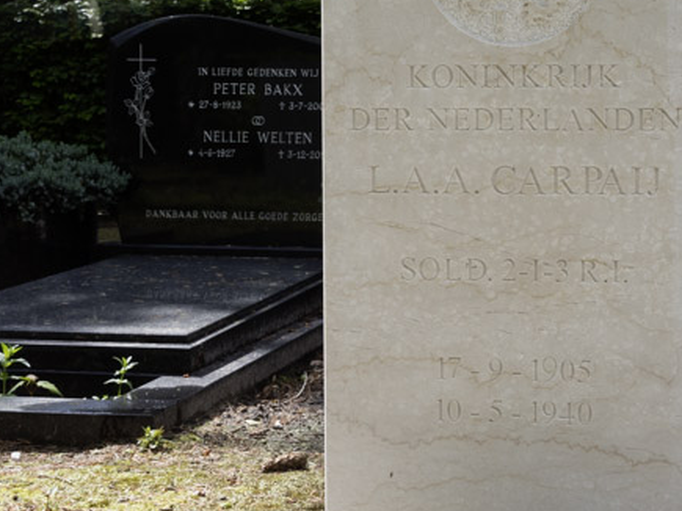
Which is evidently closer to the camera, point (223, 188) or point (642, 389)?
point (642, 389)

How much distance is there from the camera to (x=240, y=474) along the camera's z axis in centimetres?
560

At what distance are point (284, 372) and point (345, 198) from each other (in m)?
4.30

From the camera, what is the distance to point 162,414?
6248 mm

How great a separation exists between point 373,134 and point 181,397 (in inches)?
129

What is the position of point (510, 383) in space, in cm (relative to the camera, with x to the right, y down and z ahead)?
(47, 36, 349)

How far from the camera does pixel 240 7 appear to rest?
49.2 feet

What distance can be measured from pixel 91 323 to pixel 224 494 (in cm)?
227

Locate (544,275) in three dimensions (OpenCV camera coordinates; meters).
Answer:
(0.56, 0.05, 3.42)

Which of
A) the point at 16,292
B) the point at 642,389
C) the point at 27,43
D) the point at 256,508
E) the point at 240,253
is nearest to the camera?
the point at 642,389

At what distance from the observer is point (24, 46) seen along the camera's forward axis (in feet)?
47.7

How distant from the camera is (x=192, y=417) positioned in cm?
655

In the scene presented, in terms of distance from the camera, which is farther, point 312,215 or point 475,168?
point 312,215

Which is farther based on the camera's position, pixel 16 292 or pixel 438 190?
pixel 16 292

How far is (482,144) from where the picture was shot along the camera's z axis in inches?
135

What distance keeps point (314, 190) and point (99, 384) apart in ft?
11.4

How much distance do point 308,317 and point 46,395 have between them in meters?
2.30

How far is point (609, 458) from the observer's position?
11.2ft

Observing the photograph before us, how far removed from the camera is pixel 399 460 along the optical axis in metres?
3.59

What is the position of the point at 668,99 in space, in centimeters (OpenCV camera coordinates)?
(87, -42, 327)

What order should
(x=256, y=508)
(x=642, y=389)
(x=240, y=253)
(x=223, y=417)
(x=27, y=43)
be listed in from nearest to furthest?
1. (x=642, y=389)
2. (x=256, y=508)
3. (x=223, y=417)
4. (x=240, y=253)
5. (x=27, y=43)

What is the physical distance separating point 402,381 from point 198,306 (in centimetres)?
438

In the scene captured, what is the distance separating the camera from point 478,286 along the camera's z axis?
348 cm
